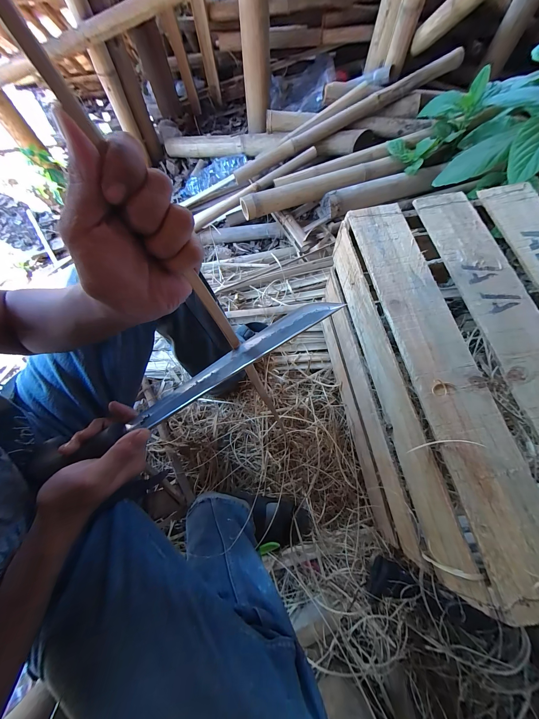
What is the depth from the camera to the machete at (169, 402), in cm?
26.9
